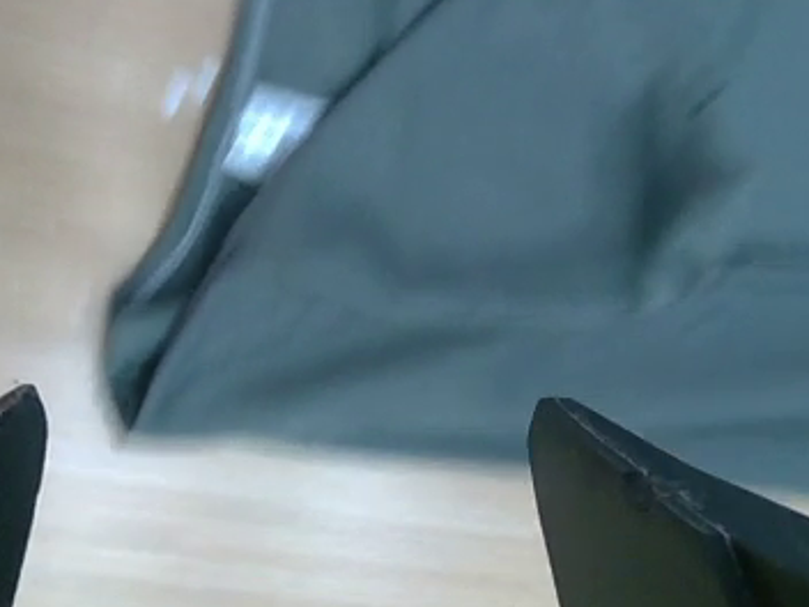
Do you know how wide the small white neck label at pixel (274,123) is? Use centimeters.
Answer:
2.1 cm
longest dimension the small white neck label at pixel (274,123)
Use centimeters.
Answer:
3.3 cm
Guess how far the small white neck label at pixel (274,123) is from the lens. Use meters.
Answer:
0.291 m
